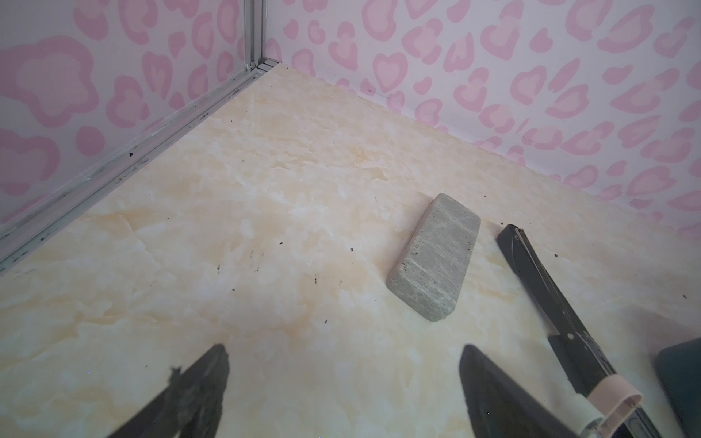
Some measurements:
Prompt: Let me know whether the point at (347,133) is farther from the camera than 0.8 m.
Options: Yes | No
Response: No

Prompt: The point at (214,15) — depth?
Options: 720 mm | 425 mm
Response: 425 mm

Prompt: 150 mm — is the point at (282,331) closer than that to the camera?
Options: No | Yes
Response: No

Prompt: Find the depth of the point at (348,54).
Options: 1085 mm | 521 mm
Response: 521 mm

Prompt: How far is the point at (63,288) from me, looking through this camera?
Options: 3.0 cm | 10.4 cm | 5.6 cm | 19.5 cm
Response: 19.5 cm

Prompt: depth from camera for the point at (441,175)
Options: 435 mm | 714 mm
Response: 435 mm

